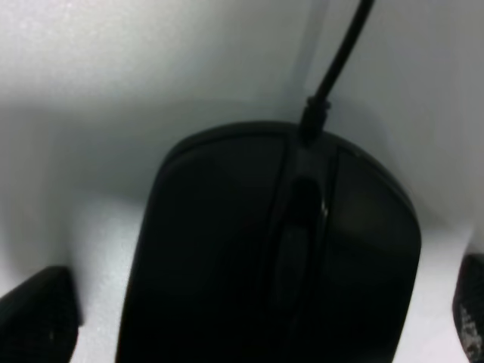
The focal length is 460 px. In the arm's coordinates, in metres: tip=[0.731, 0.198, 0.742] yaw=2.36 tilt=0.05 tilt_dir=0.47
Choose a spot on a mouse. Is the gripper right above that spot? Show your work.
Mouse: pixel (277, 252)
Going straight down, the gripper lands at: (259, 295)
Gap right in the picture ≈ 0.004 m
Gap up in the picture ≈ 0.023 m
Picture right, in the arm's axes = (cos(yaw), sin(yaw)) = (cos(2.36), sin(2.36)) = (-0.710, 0.704)
Picture up, in the arm's axes = (-sin(yaw), cos(yaw)) = (-0.704, -0.710)
Move = gap right × picture right + gap up × picture up = 0.004 × (-0.710, 0.704) + 0.023 × (-0.704, -0.710) = (-0.019, -0.014) m
Goal = tip + move = (0.731, 0.198) + (-0.019, -0.014) = (0.712, 0.184) m
Length of the move = √((-0.019)² + (-0.014)²) = 0.024 m
Lined up (within 0.02 m)? 0.024 ≥ 0.02, so no
